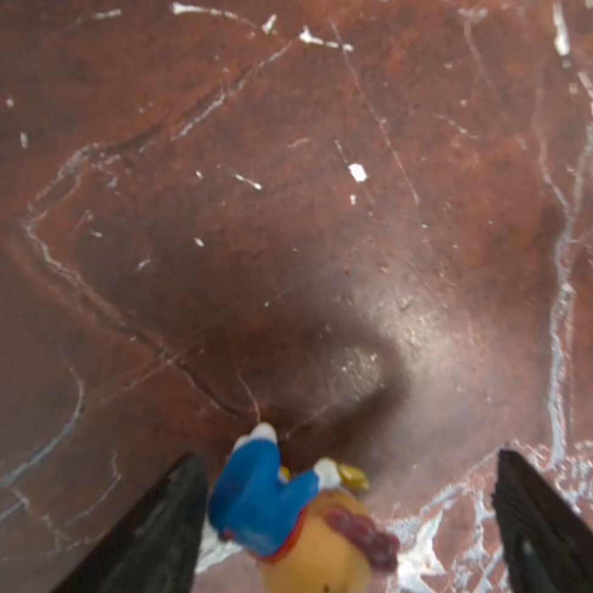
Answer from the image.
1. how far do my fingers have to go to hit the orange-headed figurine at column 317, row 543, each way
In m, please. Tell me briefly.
I'd say 0.007 m left, 0.010 m down and 0.007 m back.
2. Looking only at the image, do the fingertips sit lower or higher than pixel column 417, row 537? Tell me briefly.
In the image, the fingertips appear higher than pixel column 417, row 537.
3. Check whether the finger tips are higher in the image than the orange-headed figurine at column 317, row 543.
Yes.
